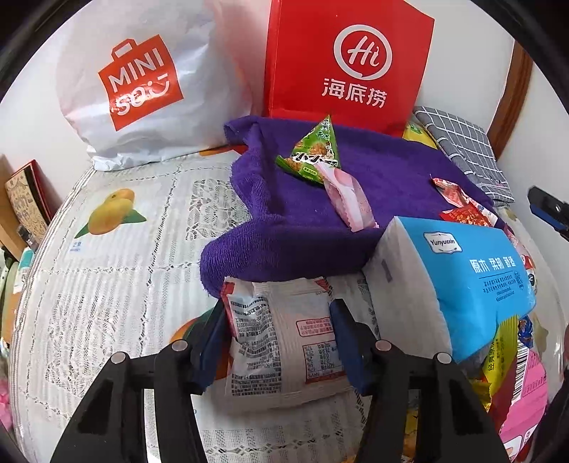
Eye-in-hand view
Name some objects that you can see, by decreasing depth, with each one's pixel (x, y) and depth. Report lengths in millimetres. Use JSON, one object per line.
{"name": "yellow snack packet", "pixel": [413, 132], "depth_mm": 299}
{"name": "green triangular snack packet", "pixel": [319, 144], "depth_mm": 193}
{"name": "pink snack packet", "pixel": [346, 195], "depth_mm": 130}
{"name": "purple towel", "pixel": [294, 230], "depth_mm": 121}

